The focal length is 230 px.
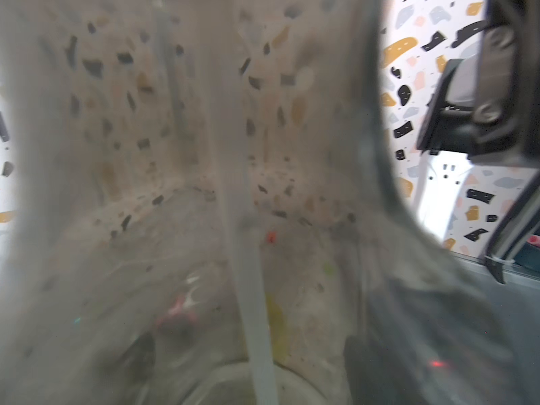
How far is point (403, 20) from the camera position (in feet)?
1.793

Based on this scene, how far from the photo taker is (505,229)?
58.9 centimetres

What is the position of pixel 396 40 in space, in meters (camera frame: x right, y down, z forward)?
(0.286, -0.346, 0.562)

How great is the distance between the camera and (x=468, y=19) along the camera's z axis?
1.722ft

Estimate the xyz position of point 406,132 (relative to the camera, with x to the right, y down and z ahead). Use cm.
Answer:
(32.6, -15.7, 58.5)

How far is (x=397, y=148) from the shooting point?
1.901 ft

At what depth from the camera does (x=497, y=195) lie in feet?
1.821

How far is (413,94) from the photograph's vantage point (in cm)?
58.0

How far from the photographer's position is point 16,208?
1.454 ft

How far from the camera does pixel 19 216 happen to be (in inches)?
17.34

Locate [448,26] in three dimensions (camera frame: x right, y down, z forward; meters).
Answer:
(0.376, -0.352, 0.535)

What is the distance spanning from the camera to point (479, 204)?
568mm
